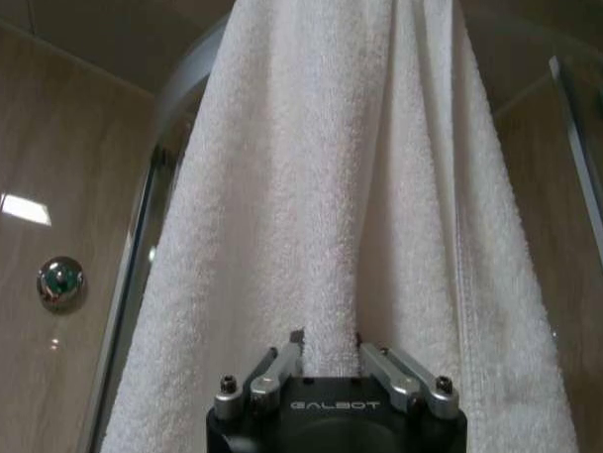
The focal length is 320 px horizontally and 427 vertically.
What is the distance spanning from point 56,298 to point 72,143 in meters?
0.296

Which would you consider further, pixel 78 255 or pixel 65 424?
pixel 78 255

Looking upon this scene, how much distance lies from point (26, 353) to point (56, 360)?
55 mm

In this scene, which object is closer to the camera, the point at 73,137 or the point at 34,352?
the point at 34,352

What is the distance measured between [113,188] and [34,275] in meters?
0.218

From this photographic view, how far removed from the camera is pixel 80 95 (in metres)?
0.848

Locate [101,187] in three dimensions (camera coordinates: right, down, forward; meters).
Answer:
(-0.499, -0.073, 0.812)

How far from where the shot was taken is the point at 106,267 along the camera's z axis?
0.770 metres

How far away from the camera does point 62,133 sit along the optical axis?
2.658 ft

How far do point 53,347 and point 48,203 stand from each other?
0.249m

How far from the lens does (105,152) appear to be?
2.753 feet

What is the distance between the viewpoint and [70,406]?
0.680 metres

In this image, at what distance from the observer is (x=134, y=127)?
88.1 centimetres

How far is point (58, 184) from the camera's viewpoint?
30.70 inches

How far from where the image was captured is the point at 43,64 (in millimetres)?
831

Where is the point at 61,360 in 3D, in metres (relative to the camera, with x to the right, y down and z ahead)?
(-0.517, 0.216, 0.697)

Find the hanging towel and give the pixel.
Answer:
(325,210)
